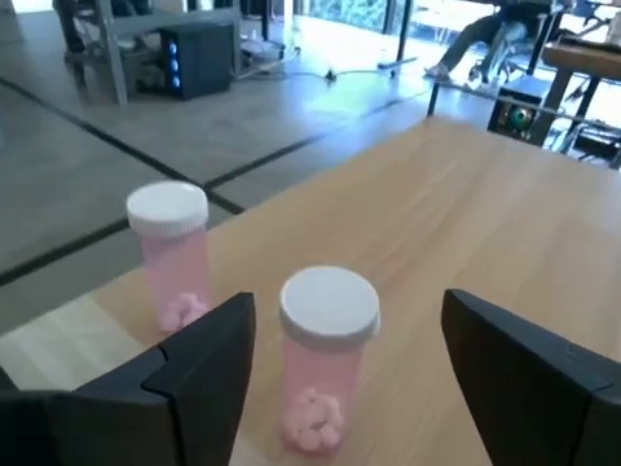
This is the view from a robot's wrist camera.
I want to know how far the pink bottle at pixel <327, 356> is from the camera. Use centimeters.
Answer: 11 cm
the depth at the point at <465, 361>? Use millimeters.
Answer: 92 mm
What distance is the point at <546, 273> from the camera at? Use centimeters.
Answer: 23 cm
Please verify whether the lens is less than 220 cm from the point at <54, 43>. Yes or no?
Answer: no
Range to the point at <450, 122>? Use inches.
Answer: 16 in
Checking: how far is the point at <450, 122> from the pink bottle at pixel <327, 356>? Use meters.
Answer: 0.36 m
